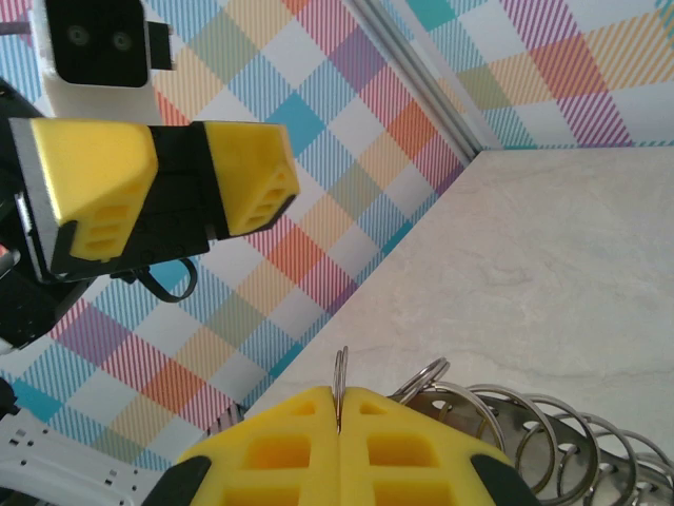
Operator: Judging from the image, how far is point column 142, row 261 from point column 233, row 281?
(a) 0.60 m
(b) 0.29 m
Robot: a
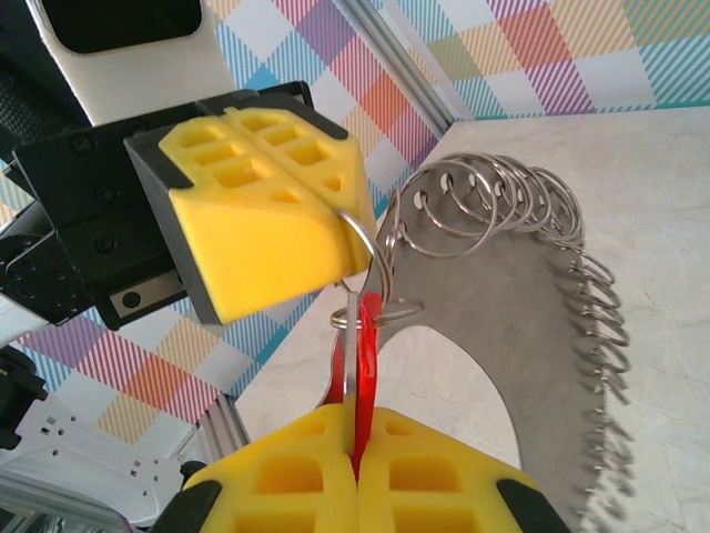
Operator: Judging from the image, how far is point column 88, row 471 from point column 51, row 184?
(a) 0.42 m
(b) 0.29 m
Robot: a
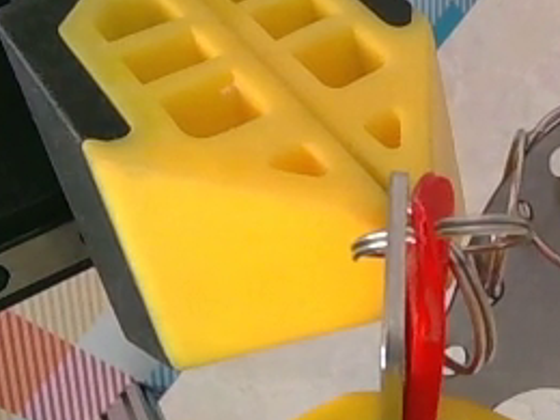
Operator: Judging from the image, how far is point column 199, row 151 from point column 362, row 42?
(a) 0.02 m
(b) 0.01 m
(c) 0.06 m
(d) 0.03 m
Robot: d
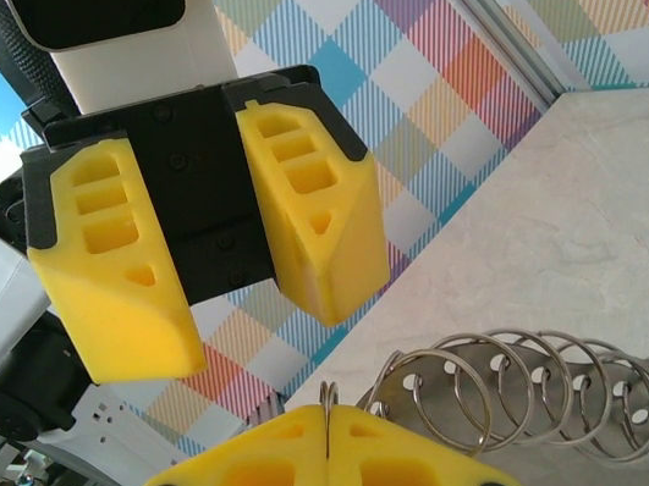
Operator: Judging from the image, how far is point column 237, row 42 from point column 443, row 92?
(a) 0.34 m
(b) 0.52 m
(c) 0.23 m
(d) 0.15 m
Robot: a
